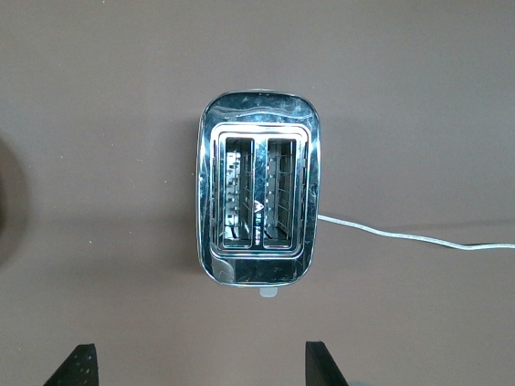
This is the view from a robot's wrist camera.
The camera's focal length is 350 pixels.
Getting the TCP in line with the silver toaster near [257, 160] takes 0.054 m right and 0.102 m up.
Along the tool axis, the silver toaster sits beyond the tool tip by 0.288 m.
